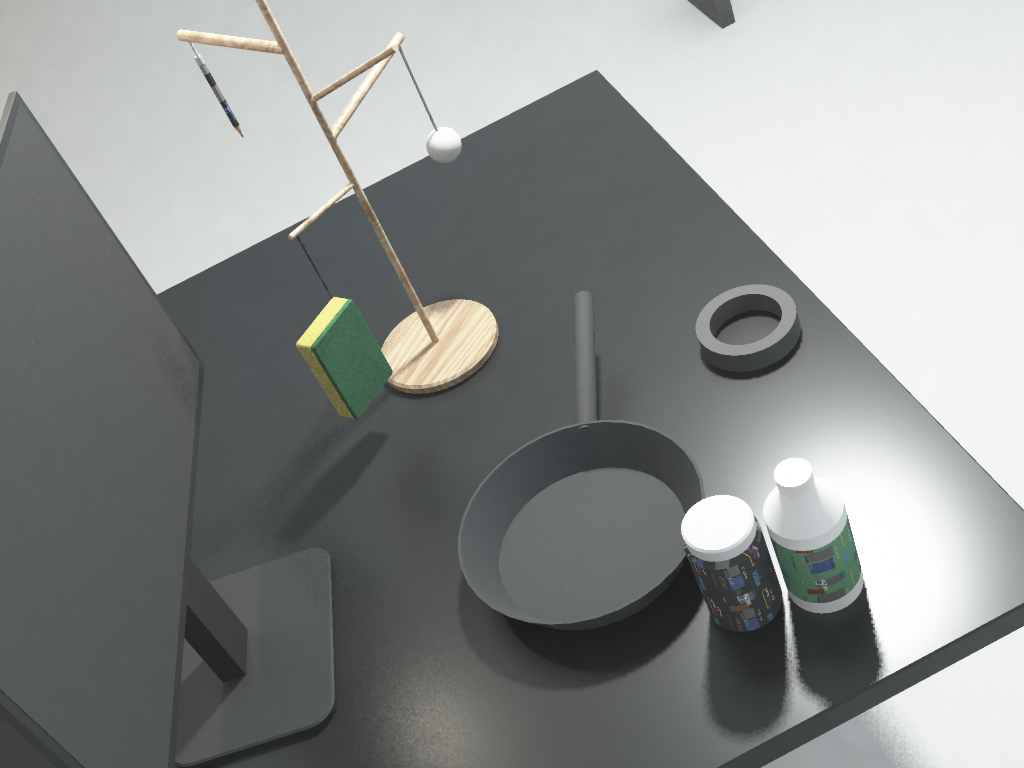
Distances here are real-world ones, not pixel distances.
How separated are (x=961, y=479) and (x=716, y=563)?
0.260 meters

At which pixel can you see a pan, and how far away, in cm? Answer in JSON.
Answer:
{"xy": [580, 514], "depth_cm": 130.4}

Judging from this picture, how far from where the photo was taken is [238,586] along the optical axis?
4.540 feet

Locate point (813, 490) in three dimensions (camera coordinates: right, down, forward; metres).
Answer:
(0.240, 0.085, 1.069)

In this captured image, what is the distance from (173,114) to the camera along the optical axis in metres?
3.824

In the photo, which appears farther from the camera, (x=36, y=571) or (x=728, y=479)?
(x=728, y=479)

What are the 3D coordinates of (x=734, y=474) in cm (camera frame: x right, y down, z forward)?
(21.2, 8.6, 128.0)

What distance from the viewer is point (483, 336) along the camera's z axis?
1.528 m

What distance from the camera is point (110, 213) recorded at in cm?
353.7

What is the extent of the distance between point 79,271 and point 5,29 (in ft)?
13.045

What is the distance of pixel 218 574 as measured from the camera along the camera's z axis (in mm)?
1421

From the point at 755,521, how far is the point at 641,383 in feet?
1.081

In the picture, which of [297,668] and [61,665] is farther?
[297,668]

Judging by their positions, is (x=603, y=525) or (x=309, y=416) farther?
(x=309, y=416)

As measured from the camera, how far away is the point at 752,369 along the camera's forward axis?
1.367 meters

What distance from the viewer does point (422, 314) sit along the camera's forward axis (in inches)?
59.77

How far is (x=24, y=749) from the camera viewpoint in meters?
1.338

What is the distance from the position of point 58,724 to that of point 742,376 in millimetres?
744

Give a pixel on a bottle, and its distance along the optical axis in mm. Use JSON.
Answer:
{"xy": [812, 539], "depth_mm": 1072}
